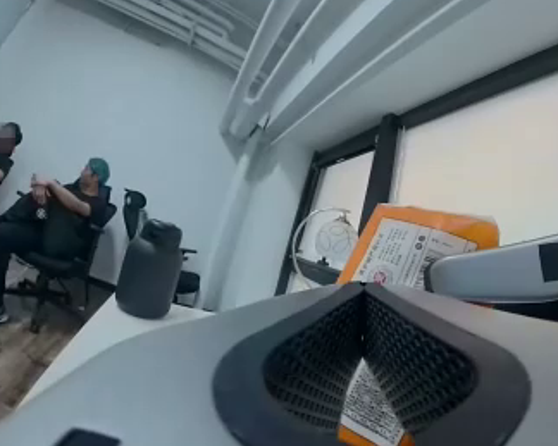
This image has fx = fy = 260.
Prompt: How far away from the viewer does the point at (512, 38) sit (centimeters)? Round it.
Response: 46 centimeters.

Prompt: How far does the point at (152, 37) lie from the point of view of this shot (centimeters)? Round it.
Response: 260 centimeters.

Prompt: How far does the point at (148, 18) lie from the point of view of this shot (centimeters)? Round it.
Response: 225 centimeters.

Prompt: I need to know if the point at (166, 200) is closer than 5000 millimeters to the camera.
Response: Yes.

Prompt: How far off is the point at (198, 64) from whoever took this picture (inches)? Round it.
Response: 110 inches.

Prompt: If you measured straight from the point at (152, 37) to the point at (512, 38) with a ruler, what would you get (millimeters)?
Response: 3508 millimeters.

